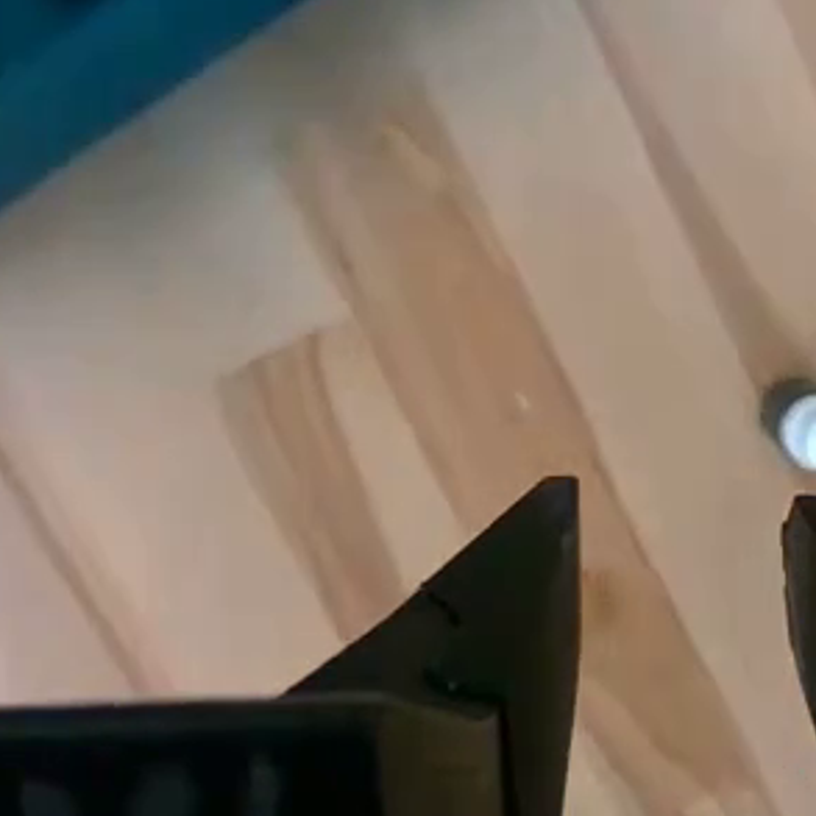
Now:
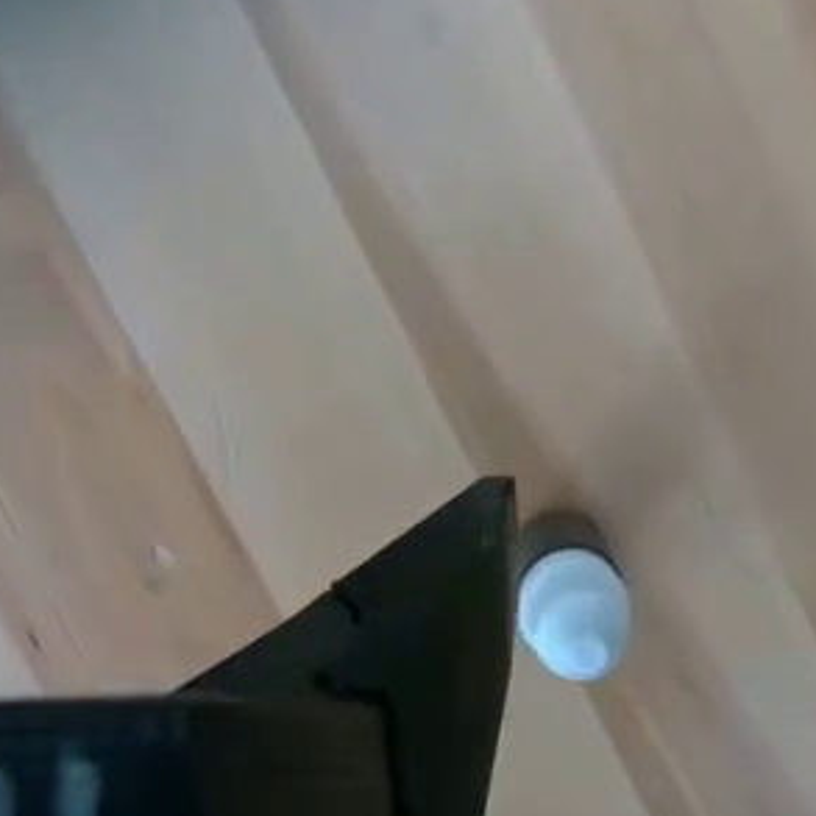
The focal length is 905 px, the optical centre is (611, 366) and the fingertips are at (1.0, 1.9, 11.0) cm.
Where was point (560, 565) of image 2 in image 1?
[815, 402]
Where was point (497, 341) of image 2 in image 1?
[755, 258]
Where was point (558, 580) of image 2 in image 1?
out of view
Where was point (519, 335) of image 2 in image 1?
[771, 254]
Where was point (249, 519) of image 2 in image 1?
[579, 376]
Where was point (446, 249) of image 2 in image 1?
[721, 193]
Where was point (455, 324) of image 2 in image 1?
[726, 246]
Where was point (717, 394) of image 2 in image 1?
out of view
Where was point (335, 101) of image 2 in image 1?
[647, 89]
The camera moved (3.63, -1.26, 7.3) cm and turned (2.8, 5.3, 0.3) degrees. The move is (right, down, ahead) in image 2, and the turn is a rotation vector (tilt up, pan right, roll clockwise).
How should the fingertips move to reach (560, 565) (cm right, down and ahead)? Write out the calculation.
Same point in image 1: (815, 402)
Lens distortion: small
With the camera's turn undone = (815, 402) rotated by (-2.8, -5.3, -0.3) degrees = (729, 445)
Parallax in x = 729 - 560 = 169 px
Pixels from centre = 729 - 611 = 118 px
Depth = (focal length · move right - pixels from centre · move ahead) / parallax = (905 · 3.63 - 118 · 7.3) / 169 = (3285.15 - 861.4) / 169 = 2423.75 / 169 = 14.3 cm
Right of the camera = (x - centre x) · depth / focal length = (560 - 611) · 14.3 / 905 = -0.8 cm
Down from the camera = (y - centre y) · depth / focal length = (565 - 366) · 14.3 / 905 = 3.1 cm
From the fingertips = (right, down, depth) - fingertips = (-0.8, 3.1, 14.3) - (1.0, 1.9, 11.0) = (-1.8, 1.2, 3.3) cm
Would the fingertips close on that exact spot? no
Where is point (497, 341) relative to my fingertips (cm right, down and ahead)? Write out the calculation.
Same point in image 1: (755, 258)
Lens distortion: small
With the camera's turn undone = (755, 258) rotated by (-2.8, -5.3, -0.3) degrees = (669, 303)
Parallax in x = 669 - 497 = 172 px
Pixels from centre = 669 - 611 = 58 px
Depth = (focal length · move right - pixels from centre · move ahead) / parallax = (905 · 3.63 - 58 · 7.3) / 172 = (3285.15 - 423.4) / 172 = 2861.75 / 172 = 16.6 cm
Right of the camera = (x - centre x) · depth / focal length = (497 - 611) · 16.6 / 905 = -2.1 cm
Down from the camera = (y - centre y) · depth / focal length = (341 - 366) · 16.6 / 905 = -0.5 cm
From the fingertips = (right, down, depth) - fingertips = (-2.1, -0.5, 16.6) - (1.0, 1.9, 11.0) = (-3.1, -2.4, 5.6) cm
Would the fingertips close on that exact spot? no
